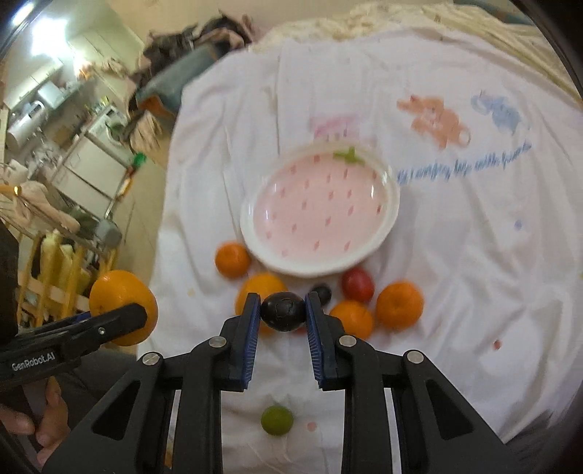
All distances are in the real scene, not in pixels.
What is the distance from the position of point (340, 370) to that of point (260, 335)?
168 mm

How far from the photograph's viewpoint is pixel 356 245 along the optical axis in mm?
228

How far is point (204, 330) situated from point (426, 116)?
435 millimetres

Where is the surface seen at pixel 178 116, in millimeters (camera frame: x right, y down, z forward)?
(-246, -297, 429)

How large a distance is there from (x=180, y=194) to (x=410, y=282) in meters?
0.352

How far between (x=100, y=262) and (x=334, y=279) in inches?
63.67

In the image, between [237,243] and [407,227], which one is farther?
[237,243]

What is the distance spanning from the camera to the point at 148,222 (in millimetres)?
1396

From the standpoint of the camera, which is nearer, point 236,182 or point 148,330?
point 148,330

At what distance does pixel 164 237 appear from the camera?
1.100 feet

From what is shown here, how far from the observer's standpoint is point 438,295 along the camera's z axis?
170mm

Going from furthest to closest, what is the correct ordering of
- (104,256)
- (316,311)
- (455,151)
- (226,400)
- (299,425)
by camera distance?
1. (104,256)
2. (455,151)
3. (226,400)
4. (299,425)
5. (316,311)

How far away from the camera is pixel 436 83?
0.884ft

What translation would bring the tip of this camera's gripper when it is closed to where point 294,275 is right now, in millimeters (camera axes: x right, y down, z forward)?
(12, -1, 113)

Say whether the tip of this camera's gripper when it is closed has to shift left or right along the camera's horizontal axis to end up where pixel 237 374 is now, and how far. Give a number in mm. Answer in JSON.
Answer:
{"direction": "left", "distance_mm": 17}

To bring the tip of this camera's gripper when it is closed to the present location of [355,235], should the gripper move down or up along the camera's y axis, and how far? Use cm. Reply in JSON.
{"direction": "up", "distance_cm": 4.4}

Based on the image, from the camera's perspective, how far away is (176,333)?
0.811 ft

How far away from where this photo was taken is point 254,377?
7.79 inches

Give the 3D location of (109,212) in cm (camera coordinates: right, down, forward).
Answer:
(-183.4, -31.9, 184.2)

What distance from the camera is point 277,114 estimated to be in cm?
38.1

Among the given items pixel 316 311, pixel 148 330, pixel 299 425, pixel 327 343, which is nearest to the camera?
pixel 327 343

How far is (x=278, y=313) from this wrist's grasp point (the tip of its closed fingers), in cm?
1.4

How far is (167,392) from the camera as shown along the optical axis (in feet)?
0.202

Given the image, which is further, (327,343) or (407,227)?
(407,227)

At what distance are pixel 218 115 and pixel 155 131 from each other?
0.397 meters

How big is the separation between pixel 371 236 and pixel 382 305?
0.074 metres

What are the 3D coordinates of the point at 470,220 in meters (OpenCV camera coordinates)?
(0.204, -0.025, 0.181)
